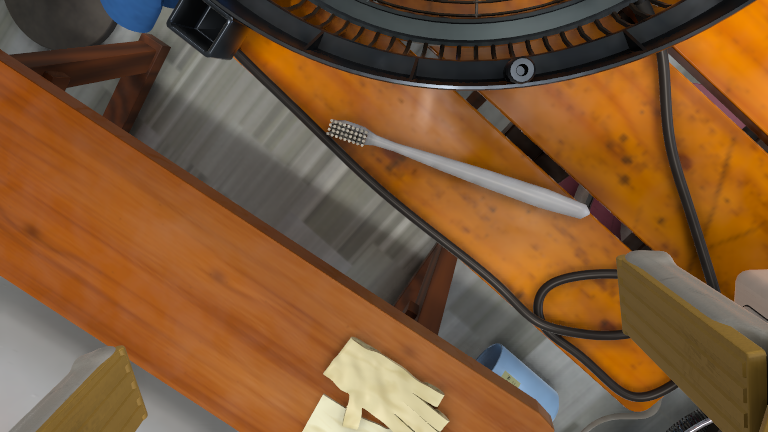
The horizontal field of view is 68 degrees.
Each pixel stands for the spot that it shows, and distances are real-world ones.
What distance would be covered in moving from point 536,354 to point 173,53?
0.949 metres

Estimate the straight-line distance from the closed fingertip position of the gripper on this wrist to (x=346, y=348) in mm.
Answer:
557

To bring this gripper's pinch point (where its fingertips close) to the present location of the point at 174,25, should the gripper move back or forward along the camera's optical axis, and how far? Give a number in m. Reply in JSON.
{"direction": "forward", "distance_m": 0.135}

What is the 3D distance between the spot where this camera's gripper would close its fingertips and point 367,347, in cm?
55.9

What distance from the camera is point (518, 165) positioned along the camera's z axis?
0.380 m

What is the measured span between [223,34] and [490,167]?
0.187 meters

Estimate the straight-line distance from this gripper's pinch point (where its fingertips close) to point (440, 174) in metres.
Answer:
0.232

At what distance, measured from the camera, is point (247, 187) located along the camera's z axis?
1.170 metres

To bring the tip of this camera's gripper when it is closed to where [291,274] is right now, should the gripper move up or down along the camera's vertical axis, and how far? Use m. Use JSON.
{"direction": "down", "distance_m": 0.037}

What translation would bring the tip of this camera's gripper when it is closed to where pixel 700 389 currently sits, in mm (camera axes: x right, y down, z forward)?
(74, 3, -41)

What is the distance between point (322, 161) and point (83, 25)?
0.536 m

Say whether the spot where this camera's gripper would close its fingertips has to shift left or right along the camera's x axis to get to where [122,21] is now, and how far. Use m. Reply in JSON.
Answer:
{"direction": "left", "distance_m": 0.144}

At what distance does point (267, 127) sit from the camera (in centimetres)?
113.7

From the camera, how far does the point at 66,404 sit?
139 mm

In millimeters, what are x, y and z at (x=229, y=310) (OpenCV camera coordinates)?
(-199, 122, 733)

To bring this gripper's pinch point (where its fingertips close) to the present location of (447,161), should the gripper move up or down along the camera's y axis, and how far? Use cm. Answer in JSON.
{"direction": "up", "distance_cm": 7.2}

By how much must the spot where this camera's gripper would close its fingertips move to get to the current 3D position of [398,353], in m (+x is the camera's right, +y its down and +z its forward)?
(0.021, 0.137, 0.545)

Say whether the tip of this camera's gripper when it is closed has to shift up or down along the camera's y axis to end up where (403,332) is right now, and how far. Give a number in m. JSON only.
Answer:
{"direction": "down", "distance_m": 0.109}

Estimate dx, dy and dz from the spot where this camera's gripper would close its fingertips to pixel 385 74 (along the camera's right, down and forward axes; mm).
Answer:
(4, -111, 134)

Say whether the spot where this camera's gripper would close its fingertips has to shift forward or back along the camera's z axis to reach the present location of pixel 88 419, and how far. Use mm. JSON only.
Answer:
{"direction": "back", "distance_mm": 24}
